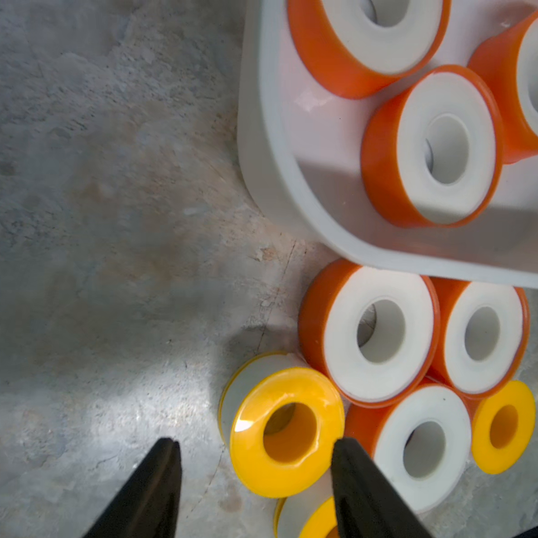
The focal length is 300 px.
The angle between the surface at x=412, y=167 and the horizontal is 6°.
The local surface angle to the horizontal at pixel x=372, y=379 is 7°.
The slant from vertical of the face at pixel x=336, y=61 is 0°.
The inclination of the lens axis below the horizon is 66°.
